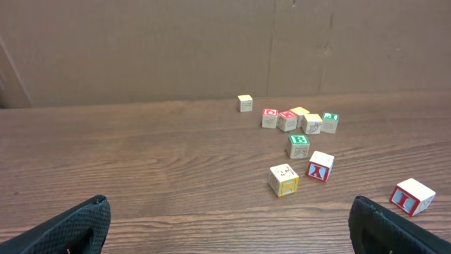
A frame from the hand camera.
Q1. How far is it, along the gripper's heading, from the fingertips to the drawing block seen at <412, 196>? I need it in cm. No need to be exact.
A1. 14

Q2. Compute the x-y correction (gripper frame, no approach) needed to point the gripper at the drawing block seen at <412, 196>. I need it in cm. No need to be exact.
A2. 23 to the right and 12 down

